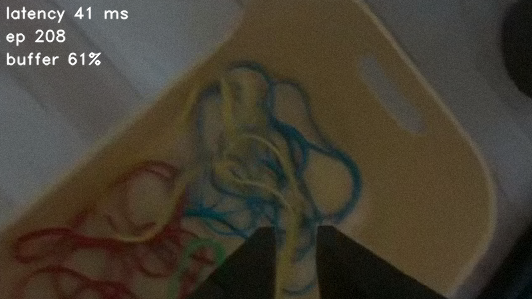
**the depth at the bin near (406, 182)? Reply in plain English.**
8.9 in or so.

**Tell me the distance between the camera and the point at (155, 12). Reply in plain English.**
That's 8.8 in.

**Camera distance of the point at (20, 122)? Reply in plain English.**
I'd estimate 7.8 in.

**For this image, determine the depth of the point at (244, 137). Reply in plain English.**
The point at (244, 137) sits about 8.9 in away.

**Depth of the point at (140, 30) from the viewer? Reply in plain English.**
It's roughly 8.7 in from the lens.

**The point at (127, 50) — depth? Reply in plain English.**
It's about 8.6 in away.

